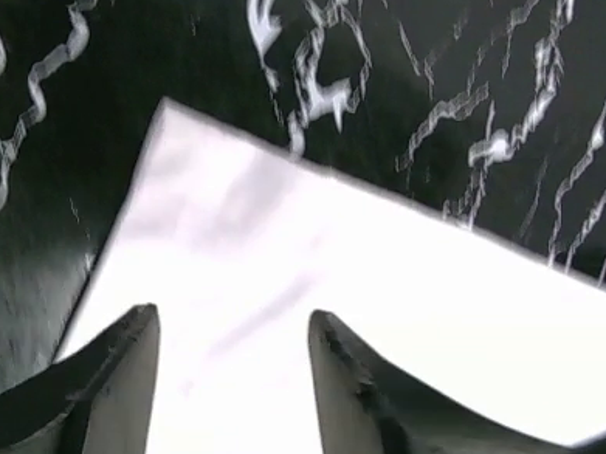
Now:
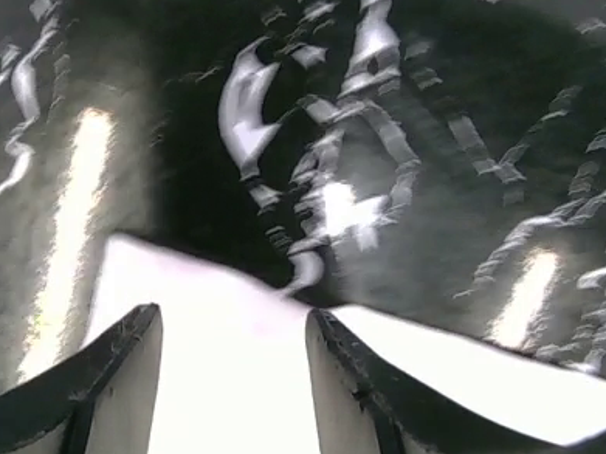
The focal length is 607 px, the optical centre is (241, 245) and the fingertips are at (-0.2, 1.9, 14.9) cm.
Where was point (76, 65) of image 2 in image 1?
out of view
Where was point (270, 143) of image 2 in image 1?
[278, 38]
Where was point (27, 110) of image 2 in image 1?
out of view
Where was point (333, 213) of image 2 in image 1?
[320, 97]
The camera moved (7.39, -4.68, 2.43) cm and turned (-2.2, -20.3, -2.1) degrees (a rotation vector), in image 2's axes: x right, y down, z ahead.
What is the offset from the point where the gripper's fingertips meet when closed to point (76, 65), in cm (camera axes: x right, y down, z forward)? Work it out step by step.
In image 1: out of view, so can't triangulate
Estimated depth ≈ 14.5 cm
Right of the camera = (x - centre x) * depth / focal length = (76 - 241) * 14.5 / 607 = -3.9 cm
Down from the camera = (y - centre y) * depth / focal length = (65 - 245) * 14.5 / 607 = -4.3 cm
Offset = (right, down, depth) - fingertips = (-3.9, -4.3, 14.5) - (-0.2, 1.9, 14.9) = (-3.7, -6.2, -0.4) cm
Between the fingers? no
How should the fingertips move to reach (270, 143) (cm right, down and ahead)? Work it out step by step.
In image 1: (278, 38)
Lens distortion: small
Corrected for the turn = (278, 38) rotated by (2.2, 20.3, 2.1) degrees = (520, -4)
Disparity in x = 520 - 270 = 250 px
Pixels from centre = 520 - 241 = 279 px
Depth = (focal length * move right - pixels from centre * move ahead) / disparity = (607 * 7.39 - 279 * 2.43) / 250 = (4485.73 - 677.97) / 250 = 3807.76 / 250 = 15.2 cm
Right of the camera = (x - centre x) * depth / focal length = (270 - 241) * 15.2 / 607 = 0.7 cm
Down from the camera = (y - centre y) * depth / focal length = (143 - 245) * 15.2 / 607 = -2.6 cm
Offset = (right, down, depth) - fingertips = (0.7, -2.6, 15.2) - (-0.2, 1.9, 14.9) = (0.9, -4.5, 0.3) cm
Between the fingers? no
